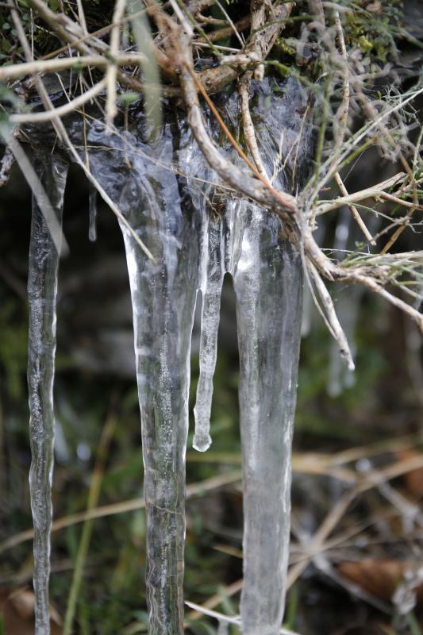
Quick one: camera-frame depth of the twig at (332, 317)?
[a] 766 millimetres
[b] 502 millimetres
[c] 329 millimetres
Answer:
[b]
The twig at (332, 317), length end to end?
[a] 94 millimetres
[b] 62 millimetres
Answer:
[b]
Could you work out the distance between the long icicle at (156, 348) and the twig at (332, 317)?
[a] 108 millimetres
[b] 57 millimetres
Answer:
[a]
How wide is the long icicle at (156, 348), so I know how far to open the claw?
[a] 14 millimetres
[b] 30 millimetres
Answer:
[b]
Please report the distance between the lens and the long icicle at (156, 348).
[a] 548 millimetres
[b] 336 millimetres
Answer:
[a]
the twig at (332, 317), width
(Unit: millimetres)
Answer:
5 millimetres
